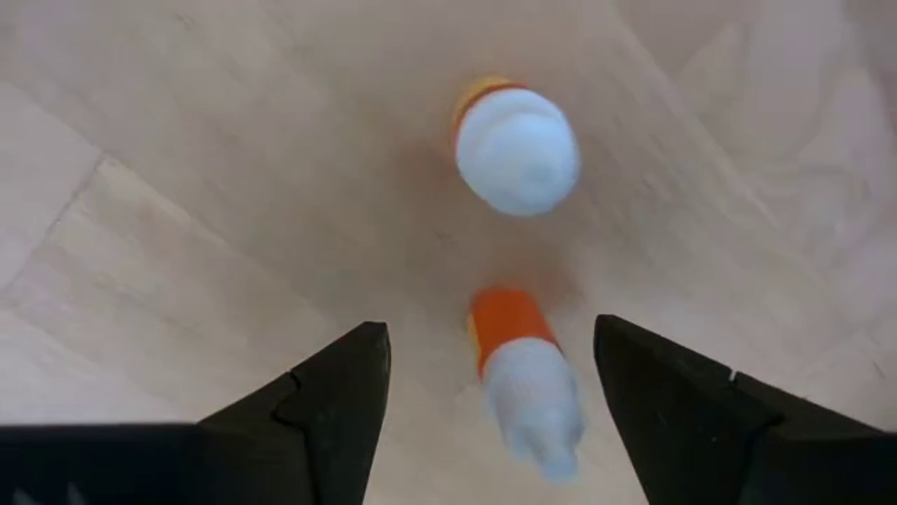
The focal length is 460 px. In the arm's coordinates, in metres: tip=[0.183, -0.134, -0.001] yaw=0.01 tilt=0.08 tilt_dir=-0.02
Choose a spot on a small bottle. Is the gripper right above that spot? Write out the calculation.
Small bottle: pixel (527, 378)
Spot straight below the gripper: (494, 332)
Gap right in the picture: about 0.003 m
Gap up in the picture: about 0.001 m
Picture right, in the arm's axes = (cos(yaw), sin(yaw)) = (cos(0.01), sin(0.01)) = (1.000, 0.010)
Picture up, in the arm's axes = (-sin(yaw), cos(yaw)) = (-0.010, 1.000)
Move = gap right * picture right + gap up * picture up = 0.003 * (1.000, 0.010) + 0.001 * (-0.010, 1.000) = (0.003, 0.001) m
New position = tip + move = (0.183, -0.134) + (0.003, 0.001) = (0.186, -0.133) m
Length of the move = sqrt(0.003^2 + 0.001^2) = 0.003 m
Lined up (within 0.02 m)? 0.003 < 0.02, so yes
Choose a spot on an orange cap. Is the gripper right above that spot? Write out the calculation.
Orange cap: pixel (506, 317)
Spot straight below the gripper: (494, 332)
Gap right in the picture: about 0.003 m
Gap up in the picture: about 0.004 m
Picture right, in the arm's axes = (cos(yaw), sin(yaw)) = (cos(0.01), sin(0.01)) = (1.000, 0.010)
Picture up, in the arm's axes = (-sin(yaw), cos(yaw)) = (-0.010, 1.000)
Move = gap right * picture right + gap up * picture up = 0.003 * (1.000, 0.010) + 0.004 * (-0.010, 1.000) = (0.003, 0.004) m
New position = tip + move = (0.183, -0.134) + (0.003, 0.004) = (0.186, -0.130) m
Length of the move = sqrt(0.003^2 + 0.004^2) = 0.005 m
Lined up (within 0.02 m)? 0.005 < 0.02, so yes
